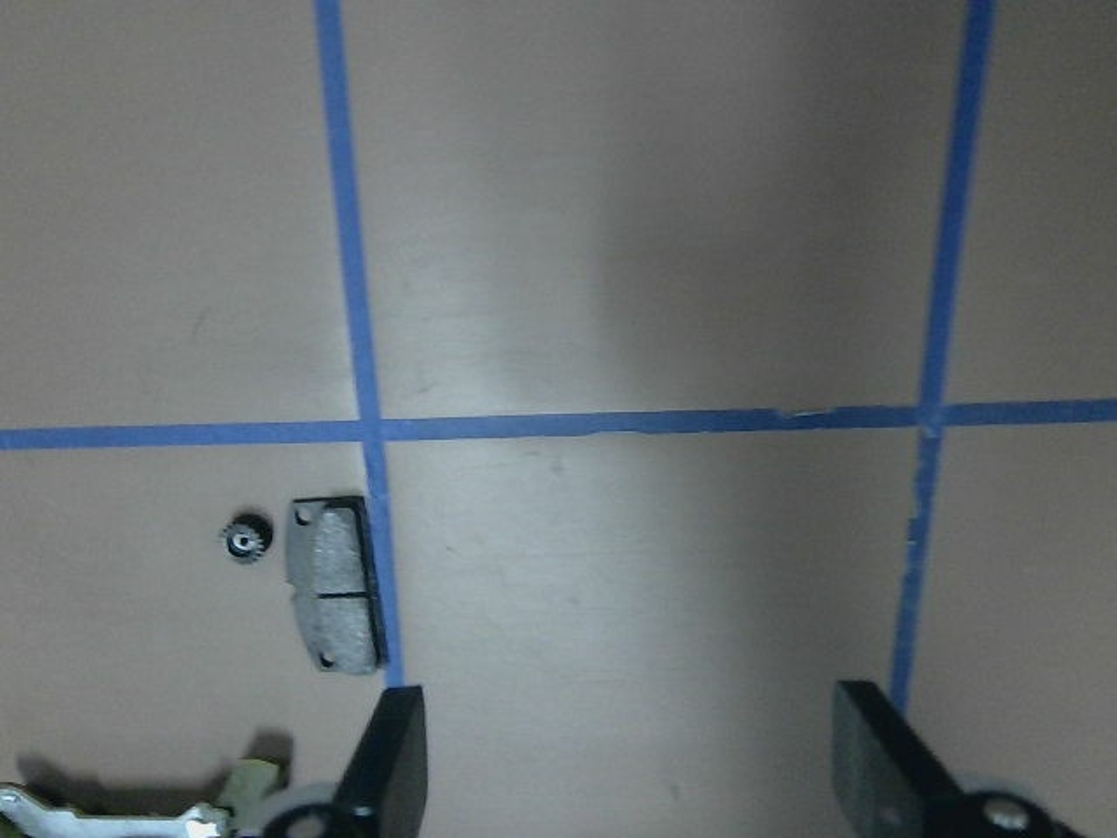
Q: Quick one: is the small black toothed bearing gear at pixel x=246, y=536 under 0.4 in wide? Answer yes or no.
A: No
